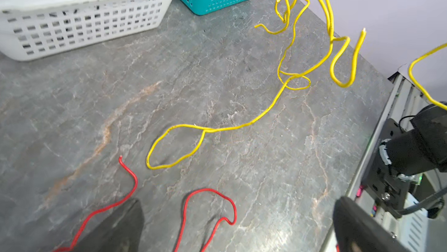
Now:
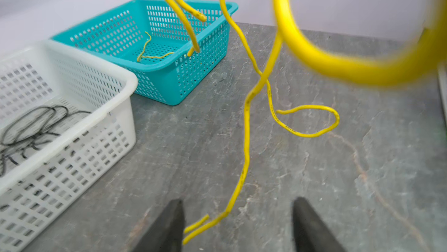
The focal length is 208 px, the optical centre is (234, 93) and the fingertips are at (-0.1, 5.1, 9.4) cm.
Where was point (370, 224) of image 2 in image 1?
[304, 162]
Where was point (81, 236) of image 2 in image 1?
[100, 72]
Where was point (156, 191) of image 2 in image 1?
[168, 72]
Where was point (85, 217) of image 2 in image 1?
[104, 59]
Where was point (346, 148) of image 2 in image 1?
[310, 116]
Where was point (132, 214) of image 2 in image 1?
[146, 78]
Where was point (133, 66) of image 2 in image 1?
out of view
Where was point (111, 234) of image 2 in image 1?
[127, 83]
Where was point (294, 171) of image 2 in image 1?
[271, 112]
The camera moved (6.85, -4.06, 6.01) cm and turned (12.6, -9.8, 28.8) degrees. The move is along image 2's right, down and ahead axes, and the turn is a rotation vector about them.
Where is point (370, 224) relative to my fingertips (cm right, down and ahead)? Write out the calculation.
Match in image 1: (304, 162)
Lens distortion: small
With the camera's turn undone = (304, 162) rotated by (-12.6, 9.8, -28.8) degrees = (396, 163)
Disparity in y = 163 − 224 = -61 px
Pixels from centre = 163 − 93 = 70 px
Depth = (focal length × move down − pixels from centre × move ahead) ÷ disparity = (208 × (-4.06) − 70 × 6.01) ÷ (-61) = (-844.48 − 420.7) ÷ (-61) = -1265.18 ÷ (-61) = 20.7 cm
Right of the camera ≈ 13.6 cm
Down from the camera ≈ 12.2 cm
Offset = (right, down, depth) − fingertips = (13.6, 12.2, 20.7) − (-0.1, 5.1, 9.4) = (13.7, 7.1, 11.3) cm
Between the fingers? no
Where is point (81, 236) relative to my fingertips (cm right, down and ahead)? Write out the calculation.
Match in image 1: (100, 72)
Lens distortion: small
With the camera's turn undone = (100, 72) rotated by (-12.6, 9.8, -28.8) degrees = (158, 171)
Disparity in x = 158 − 81 = 77 px
Pixels from centre = 158 − 234 = -76 px
Depth = (focal length × move right − pixels from centre × move ahead) ÷ disparity = (208 × 6.85 − (-76) × 6.01) ÷ 77 = (1424.8 − (-456.76)) ÷ 77 = 1881.56 ÷ 77 = 24.4 cm
Right of the camera ≈ -18.0 cm
Down from the camera ≈ 15.8 cm
Offset = (right, down, depth) − fingertips = (-18.0, 15.8, 24.4) − (-0.1, 5.1, 9.4) = (-17.9, 10.7, 15.0) cm
Between the fingers? no
